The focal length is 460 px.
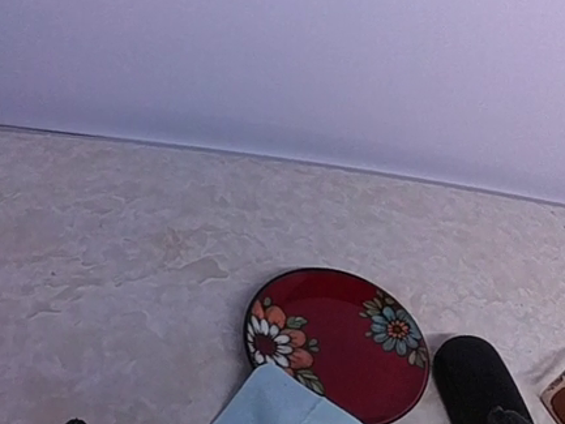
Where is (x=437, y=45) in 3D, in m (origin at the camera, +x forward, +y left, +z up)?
(0.535, -0.195, 0.211)

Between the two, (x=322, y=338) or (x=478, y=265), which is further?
(x=478, y=265)

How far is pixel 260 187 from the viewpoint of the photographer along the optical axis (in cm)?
52.7

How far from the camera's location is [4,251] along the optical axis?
14.19 inches

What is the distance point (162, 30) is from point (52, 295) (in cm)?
30.9

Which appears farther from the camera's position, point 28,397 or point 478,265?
point 478,265

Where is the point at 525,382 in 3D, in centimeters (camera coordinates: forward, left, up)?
(39.2, -24.1, -16.9)

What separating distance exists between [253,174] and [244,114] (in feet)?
0.268

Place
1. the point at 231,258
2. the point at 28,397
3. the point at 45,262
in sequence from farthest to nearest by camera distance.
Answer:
the point at 231,258
the point at 45,262
the point at 28,397

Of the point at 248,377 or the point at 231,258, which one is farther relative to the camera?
the point at 231,258

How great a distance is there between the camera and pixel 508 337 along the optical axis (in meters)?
0.436

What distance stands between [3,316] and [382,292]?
332 mm

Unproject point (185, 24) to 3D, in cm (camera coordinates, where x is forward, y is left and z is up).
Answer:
(47.9, 10.8, 21.0)

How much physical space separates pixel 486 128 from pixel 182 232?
18.27 inches

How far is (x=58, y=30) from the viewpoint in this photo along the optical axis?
17.83 inches

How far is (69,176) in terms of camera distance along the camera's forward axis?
18.02 inches

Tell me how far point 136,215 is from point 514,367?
40.9cm

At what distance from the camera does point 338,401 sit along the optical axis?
12.98 inches

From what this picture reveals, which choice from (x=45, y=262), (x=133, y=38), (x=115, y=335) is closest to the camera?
(x=115, y=335)

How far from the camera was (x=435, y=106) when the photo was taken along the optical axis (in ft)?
1.951

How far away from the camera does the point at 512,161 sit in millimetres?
680

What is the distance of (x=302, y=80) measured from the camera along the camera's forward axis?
0.547 metres

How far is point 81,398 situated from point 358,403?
0.675ft
